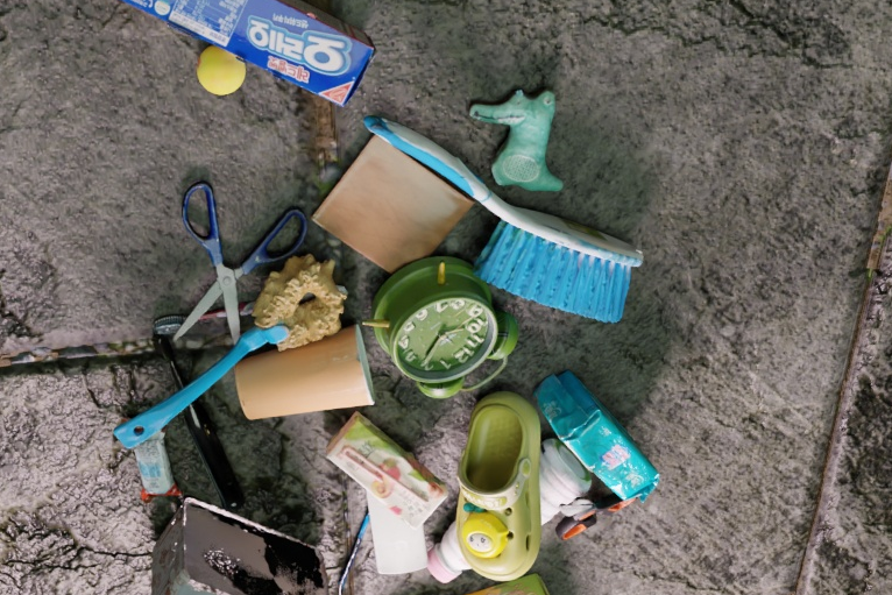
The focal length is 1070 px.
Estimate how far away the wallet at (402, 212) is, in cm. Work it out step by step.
Edges: (342, 174), (439, 245)
Physical size parallel to the image plane ≈ 10.9 cm
Size in pixels = √((439 − 342)² + (245 − 174)²) = 120 px
Depth = focal length × physical size / size in pixels = 1070 × 10.9 / 120 = 97.2 cm
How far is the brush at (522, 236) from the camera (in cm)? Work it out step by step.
Edges: (364, 122), (640, 266)
Physical size parallel to the image plane ≈ 27.6 cm
Size in pixels = √((640 − 364)² + (266 − 122)²) = 311 px
Depth = focal length × physical size / size in pixels = 1070 × 27.6 / 311 = 95.0 cm
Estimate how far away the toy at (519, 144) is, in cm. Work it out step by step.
Edges: (521, 90), (522, 188)
Physical size parallel to the image plane ≈ 8.6 cm
Size in pixels = √((522 − 521)² + (188 − 90)²) = 98 px
Depth = focal length × physical size / size in pixels = 1070 × 8.6 / 98 = 93.9 cm
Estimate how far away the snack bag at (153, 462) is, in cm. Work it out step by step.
Edges: (158, 431), (176, 497)
Physical size parallel to the image plane ≈ 6.9 cm
Size in pixels = √((176 − 158)² + (497 − 431)²) = 68 px
Depth = focal length × physical size / size in pixels = 1070 × 6.9 / 68 = 108.6 cm
